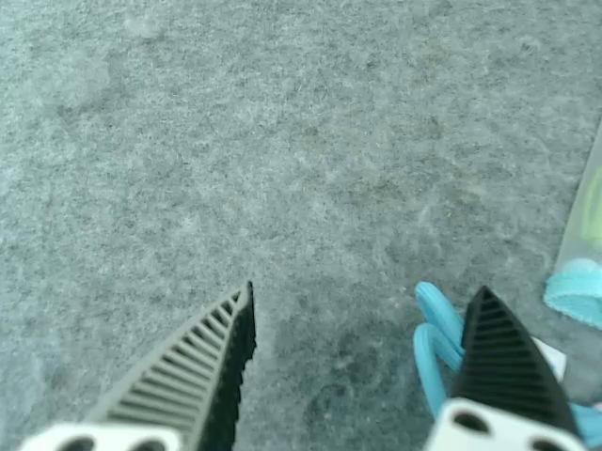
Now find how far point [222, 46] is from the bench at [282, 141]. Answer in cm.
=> ~6.5 cm
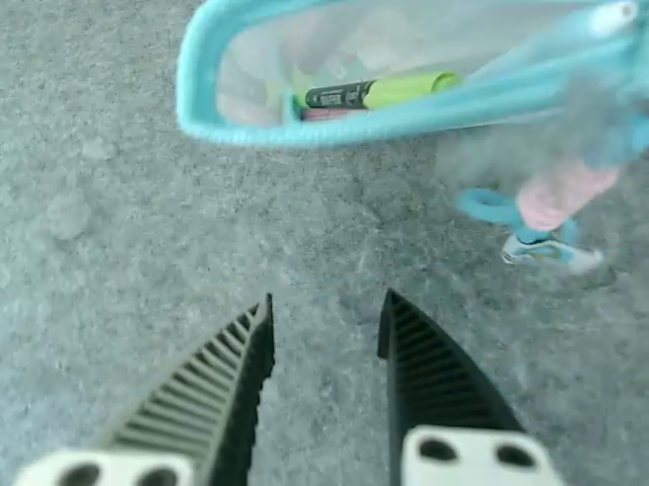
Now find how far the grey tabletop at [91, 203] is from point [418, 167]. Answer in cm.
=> ~20.8 cm
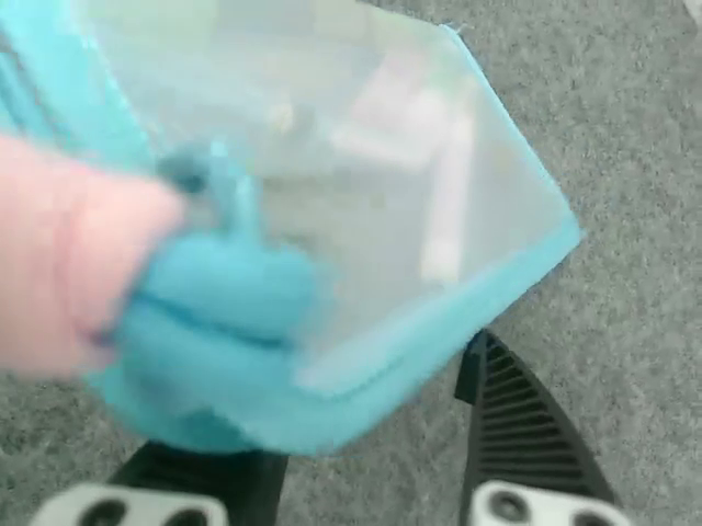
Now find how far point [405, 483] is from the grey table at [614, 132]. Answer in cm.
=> ~22.9 cm
